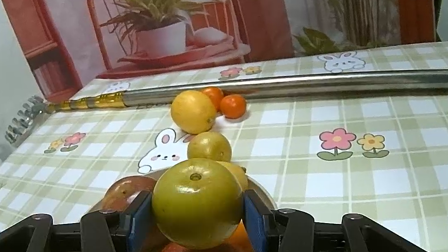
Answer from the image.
> Measure the width of the round yellow-green fruit near (196,196) from the image.
It measures about 40mm.
